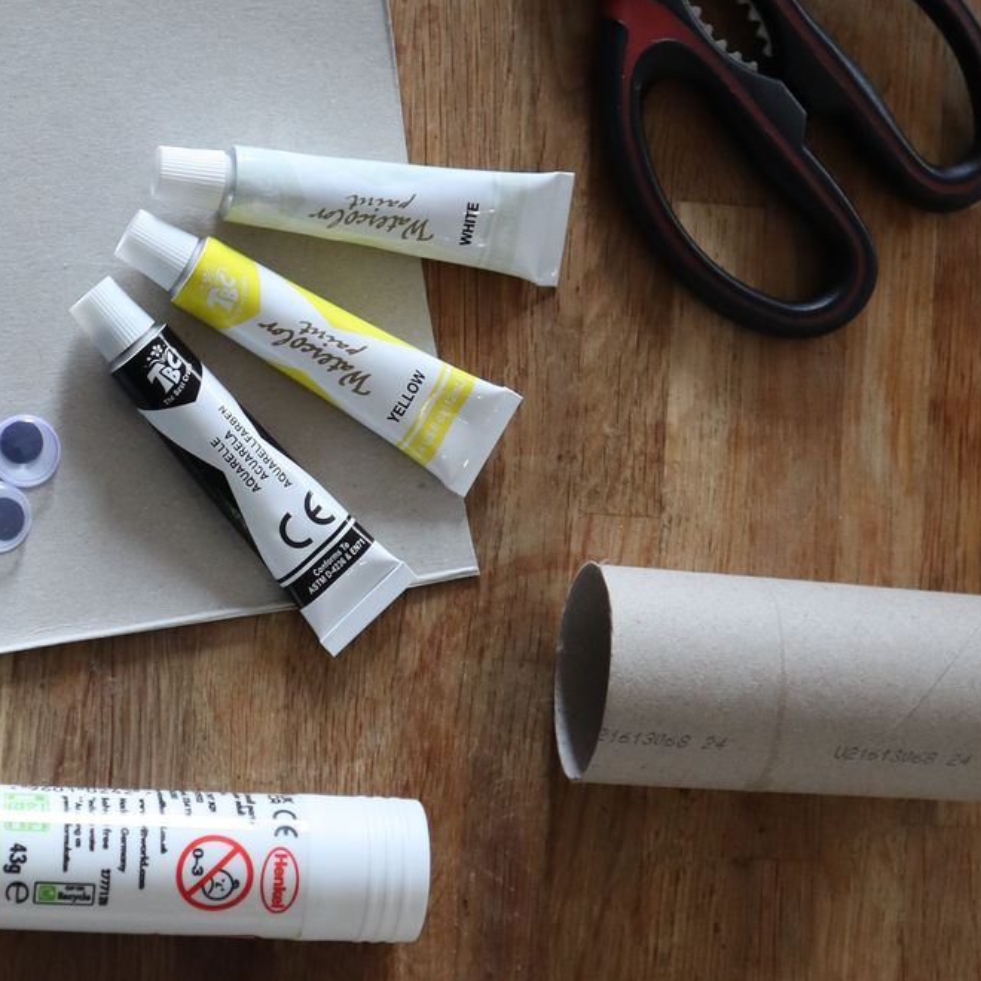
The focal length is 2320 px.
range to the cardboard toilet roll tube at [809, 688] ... 0.462 m.
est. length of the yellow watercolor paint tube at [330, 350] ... 0.086 m.
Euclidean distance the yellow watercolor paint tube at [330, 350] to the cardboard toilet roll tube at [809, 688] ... 0.116 m.
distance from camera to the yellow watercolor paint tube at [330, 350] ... 0.468 m.
